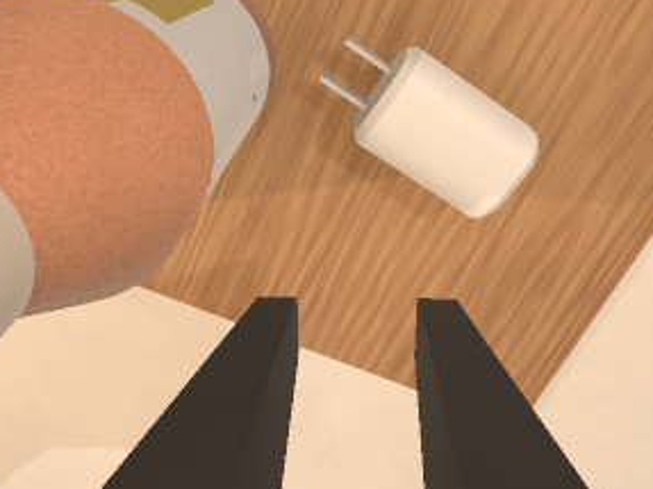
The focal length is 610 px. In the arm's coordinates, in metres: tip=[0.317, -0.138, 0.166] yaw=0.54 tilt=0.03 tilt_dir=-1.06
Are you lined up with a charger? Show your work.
Charger: at (440, 130)
Where the gripper would land: (362, 161)
Error right in the picture: about 0.021 m
Error up in the picture: about 0.020 m
Picture right, in the arm's axes = (cos(yaw), sin(yaw)) = (cos(0.54), sin(0.54)) = (0.858, 0.514)
Picture up, in the arm's axes = (-sin(yaw), cos(yaw)) = (-0.514, 0.858)
Move = error right * picture right + error up * picture up = 0.021 * (0.858, 0.514) + 0.020 * (-0.514, 0.858) = (0.008, 0.028) m
New position = tip + move = (0.317, -0.138) + (0.008, 0.028) = (0.325, -0.110) m
Distance to move = sqrt(0.008^2 + 0.028^2) = 0.029 m
Lined up (within 0.02 m)? 0.029 >= 0.02, so no
